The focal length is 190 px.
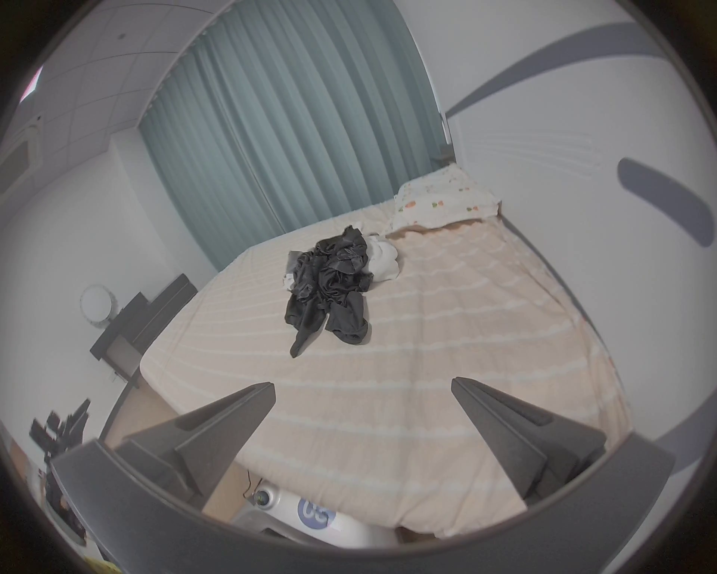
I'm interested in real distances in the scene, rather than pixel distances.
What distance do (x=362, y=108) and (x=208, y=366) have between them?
1810 millimetres

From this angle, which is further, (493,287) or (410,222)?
(410,222)

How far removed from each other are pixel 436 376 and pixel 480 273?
0.29 metres

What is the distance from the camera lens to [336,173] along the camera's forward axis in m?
1.51

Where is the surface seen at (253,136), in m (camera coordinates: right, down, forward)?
(-0.959, -1.383, 1.367)

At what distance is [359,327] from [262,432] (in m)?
0.30

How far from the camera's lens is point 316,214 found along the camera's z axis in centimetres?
179.6

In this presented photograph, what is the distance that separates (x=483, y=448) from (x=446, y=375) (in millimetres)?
126

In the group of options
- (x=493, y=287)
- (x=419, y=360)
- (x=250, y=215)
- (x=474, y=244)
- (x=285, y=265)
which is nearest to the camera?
(x=419, y=360)

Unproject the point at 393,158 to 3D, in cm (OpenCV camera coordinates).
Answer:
(29.1, -103.8, 137.1)

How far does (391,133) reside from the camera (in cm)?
124.3

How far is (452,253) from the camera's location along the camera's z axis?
1.758ft

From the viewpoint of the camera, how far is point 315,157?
144.4 centimetres

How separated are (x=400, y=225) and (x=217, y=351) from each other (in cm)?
82.7

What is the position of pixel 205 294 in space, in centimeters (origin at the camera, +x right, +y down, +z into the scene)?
(-111.6, 5.1, 119.4)

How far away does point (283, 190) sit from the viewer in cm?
168.6

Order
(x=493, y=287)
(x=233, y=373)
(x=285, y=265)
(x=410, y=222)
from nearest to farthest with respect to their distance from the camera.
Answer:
(x=493, y=287) → (x=233, y=373) → (x=410, y=222) → (x=285, y=265)

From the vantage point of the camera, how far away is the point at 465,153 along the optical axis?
736 mm

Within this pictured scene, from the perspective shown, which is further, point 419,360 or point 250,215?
point 250,215

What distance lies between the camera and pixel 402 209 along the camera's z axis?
29.48 inches

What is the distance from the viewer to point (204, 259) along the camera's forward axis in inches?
98.04

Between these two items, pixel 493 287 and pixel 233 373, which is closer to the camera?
pixel 493 287

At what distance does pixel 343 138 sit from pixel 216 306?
1502 millimetres
